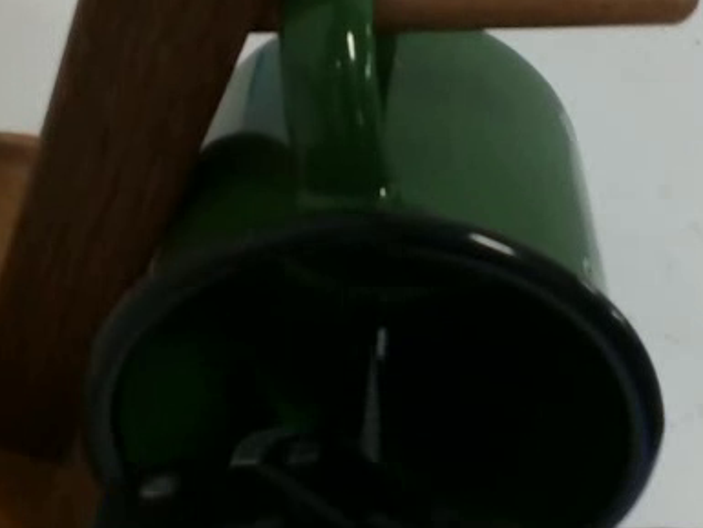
depth of pixel (x=114, y=322)
a) 3.0 inches
b) 26.6 inches
c) 12.8 inches
d) 6.2 inches

d

What's the distance between pixel (x=141, y=273) and pixel (x=141, y=94)?
a) 2.5 inches
b) 0.5 inches
c) 0.8 inches
d) 1.4 inches

d

Estimate the distance between the camera and pixel (x=676, y=499).
a) 12.8 inches
b) 27.2 inches

a

How far is pixel (x=554, y=176) from me, looking through this camera?
a) 6.9 inches
b) 0.9 inches
c) 3.5 inches
d) 1.8 inches

a

